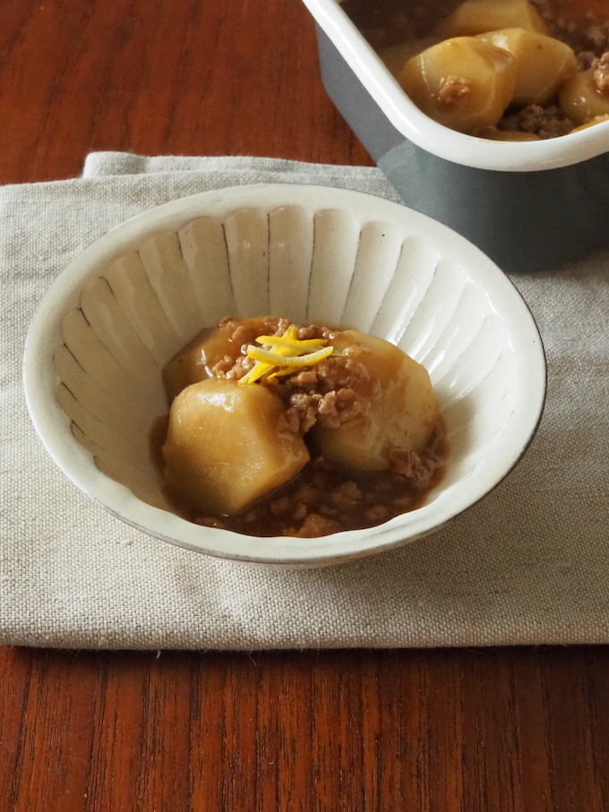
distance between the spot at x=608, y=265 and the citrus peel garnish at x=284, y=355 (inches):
6.7
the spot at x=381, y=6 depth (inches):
17.9
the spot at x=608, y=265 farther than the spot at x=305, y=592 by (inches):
3.9
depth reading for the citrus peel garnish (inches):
13.2
